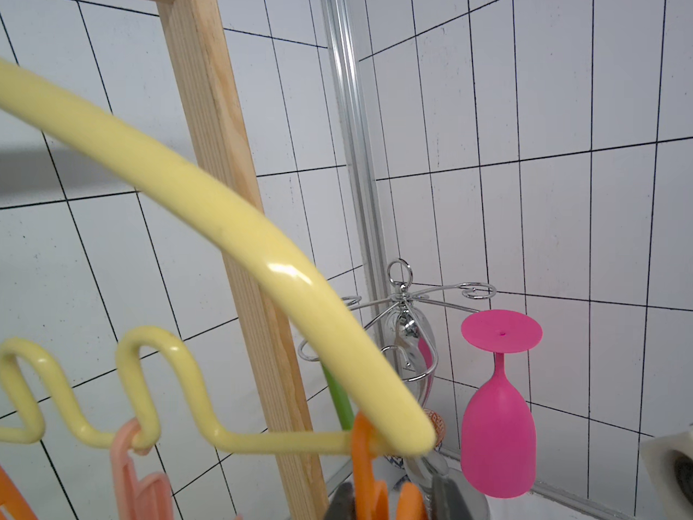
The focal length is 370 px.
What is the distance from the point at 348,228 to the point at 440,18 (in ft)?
0.976

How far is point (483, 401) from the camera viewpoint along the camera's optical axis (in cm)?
35.0

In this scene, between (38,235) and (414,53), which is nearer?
(38,235)

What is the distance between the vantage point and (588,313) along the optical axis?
1.375 ft

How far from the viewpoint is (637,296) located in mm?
379

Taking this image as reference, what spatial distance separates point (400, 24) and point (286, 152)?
0.725ft

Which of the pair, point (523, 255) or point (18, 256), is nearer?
point (18, 256)

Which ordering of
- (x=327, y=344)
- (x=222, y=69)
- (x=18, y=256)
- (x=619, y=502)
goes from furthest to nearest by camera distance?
(x=619, y=502) > (x=18, y=256) > (x=222, y=69) > (x=327, y=344)

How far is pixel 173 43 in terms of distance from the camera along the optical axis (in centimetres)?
25.8

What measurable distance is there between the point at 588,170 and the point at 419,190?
0.226 metres

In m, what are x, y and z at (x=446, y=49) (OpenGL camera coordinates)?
(0.129, 0.247, -0.471)

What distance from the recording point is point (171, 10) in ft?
0.816

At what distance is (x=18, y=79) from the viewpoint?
7.0 centimetres

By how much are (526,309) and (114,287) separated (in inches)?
19.08

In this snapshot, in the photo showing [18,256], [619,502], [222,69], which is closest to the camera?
[222,69]

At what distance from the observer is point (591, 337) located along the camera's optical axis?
16.65 inches

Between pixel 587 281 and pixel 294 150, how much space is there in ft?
1.365

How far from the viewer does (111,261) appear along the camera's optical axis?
0.397m

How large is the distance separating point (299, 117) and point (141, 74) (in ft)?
0.634

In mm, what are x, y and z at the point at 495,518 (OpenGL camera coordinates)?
(191, -311, -433)

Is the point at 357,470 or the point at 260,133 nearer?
the point at 357,470

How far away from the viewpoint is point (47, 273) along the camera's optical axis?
36.5 cm

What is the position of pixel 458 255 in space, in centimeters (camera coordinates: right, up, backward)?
(16.8, 0.5, -53.0)
